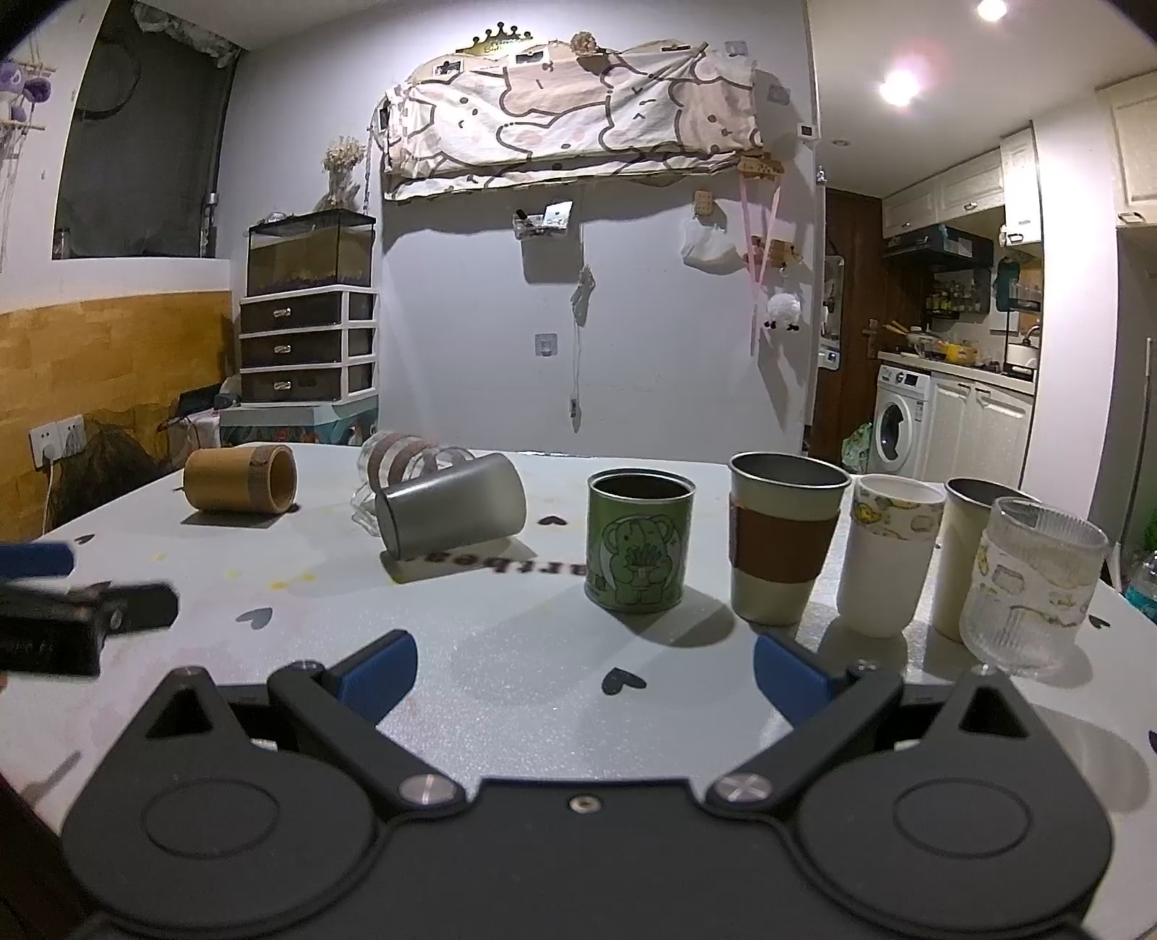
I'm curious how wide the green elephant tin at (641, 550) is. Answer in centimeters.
6.8 centimeters
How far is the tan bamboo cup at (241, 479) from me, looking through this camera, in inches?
18.1 inches
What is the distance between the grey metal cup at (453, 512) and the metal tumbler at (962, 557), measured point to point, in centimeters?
37.2 centimeters
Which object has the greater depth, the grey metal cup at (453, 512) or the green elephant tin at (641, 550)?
the grey metal cup
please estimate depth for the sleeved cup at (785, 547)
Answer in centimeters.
31.3 centimeters
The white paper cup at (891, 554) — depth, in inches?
11.4 inches
